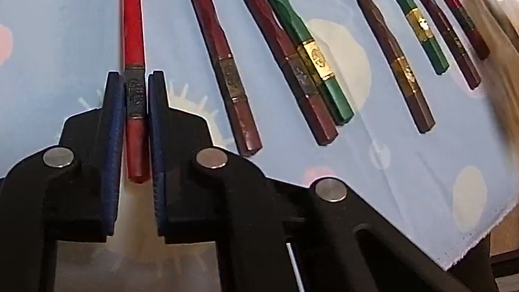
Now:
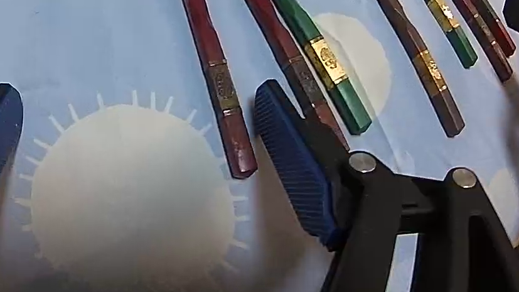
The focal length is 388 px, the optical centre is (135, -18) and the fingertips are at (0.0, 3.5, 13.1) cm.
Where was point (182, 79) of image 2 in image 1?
[195, 70]
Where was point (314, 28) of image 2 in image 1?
[306, 32]
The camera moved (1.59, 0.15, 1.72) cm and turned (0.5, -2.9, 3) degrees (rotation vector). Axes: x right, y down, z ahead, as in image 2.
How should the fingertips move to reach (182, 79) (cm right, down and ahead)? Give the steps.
Same point in image 1: (195, 70)
Lens distortion: small
With the camera's turn undone = (195, 70) rotated by (-0.5, 2.9, -3) degrees = (220, 71)
Disparity in x = 220 - 182 = 38 px
Pixels from centre = 220 - 135 = 85 px
Depth = (focal length * move right - pixels from centre * move ahead) / disparity = (388 * 1.59 - 85 * 1.72) / 38 = (616.92 - 146.2) / 38 = 470.72 / 38 = 12.4 cm
Right of the camera = (x - centre x) * depth / focal length = (182 - 135) * 12.4 / 388 = 1.5 cm
Down from the camera = (y - centre y) * depth / focal length = (79 - (-18)) * 12.4 / 388 = 3.1 cm
From the fingertips = (right, down, depth) - fingertips = (1.5, 3.1, 12.4) - (0.0, 3.5, 13.1) = (1.5, -0.4, -0.7) cm
Would closing now pinch that exact spot? yes
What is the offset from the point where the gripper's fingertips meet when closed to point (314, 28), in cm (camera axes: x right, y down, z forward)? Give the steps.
Same point in image 1: (306, 32)
Lens distortion: large, but it has little effect on this depth
With the camera's turn undone = (306, 32) rotated by (-0.5, 2.9, -3) degrees = (333, 27)
Disparity in x = 333 - 314 = 19 px
Pixels from centre = 333 - 135 = 198 px
Depth = (focal length * move right - pixels from centre * move ahead) / disparity = (388 * 1.59 - 198 * 1.72) / 19 = (616.92 - 340.56) / 19 = 276.36 / 19 = 14.5 cm
Right of the camera: about 7.3 cm
Down from the camera: about 1.9 cm
From the fingertips = (right, down, depth) - fingertips = (7.3, 1.9, 14.5) - (0.0, 3.5, 13.1) = (7.3, -1.6, 1.4) cm
Would closing now pinch that exact spot? no
